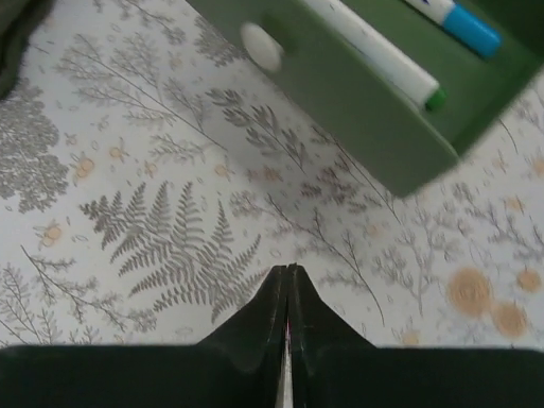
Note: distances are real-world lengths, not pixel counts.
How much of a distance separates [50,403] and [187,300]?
0.30 m

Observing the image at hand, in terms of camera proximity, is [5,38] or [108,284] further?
[5,38]

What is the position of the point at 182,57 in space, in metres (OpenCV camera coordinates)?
(-0.079, -0.129, 0.377)

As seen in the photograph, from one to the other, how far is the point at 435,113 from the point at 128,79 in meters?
0.27

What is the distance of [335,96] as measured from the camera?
17.0 centimetres

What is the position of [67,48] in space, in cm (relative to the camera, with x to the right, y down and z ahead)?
(-17.8, -13.5, 37.4)

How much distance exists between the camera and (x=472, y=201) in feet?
1.17

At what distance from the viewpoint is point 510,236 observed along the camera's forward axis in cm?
35.0

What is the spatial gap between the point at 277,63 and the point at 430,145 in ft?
0.24

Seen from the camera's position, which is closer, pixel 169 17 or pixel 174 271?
pixel 174 271

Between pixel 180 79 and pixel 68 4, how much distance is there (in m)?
0.12

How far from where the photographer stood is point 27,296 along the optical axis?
318mm

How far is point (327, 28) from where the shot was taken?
0.472ft

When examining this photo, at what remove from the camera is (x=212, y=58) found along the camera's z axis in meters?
0.38

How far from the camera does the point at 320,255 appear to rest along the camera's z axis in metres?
0.34

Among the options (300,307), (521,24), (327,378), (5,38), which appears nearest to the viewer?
(327,378)

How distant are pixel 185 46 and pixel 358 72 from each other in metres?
0.27

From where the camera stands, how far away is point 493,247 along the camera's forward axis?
13.66 inches

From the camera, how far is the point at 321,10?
0.21m

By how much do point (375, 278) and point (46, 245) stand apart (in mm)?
262

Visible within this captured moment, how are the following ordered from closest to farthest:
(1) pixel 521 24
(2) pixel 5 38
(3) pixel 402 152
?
1. (3) pixel 402 152
2. (1) pixel 521 24
3. (2) pixel 5 38

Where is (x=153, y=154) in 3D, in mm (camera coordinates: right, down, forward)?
(-98, -41, 353)

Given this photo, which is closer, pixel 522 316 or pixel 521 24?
pixel 521 24
